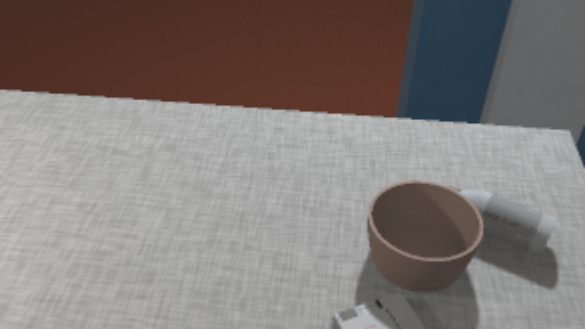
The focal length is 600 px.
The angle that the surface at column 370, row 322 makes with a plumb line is 90°.
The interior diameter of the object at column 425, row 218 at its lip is 117 millimeters.
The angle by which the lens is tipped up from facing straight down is 50°.
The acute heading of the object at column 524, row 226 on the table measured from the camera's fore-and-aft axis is 58°.
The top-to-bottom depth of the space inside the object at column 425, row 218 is 62 millimeters.
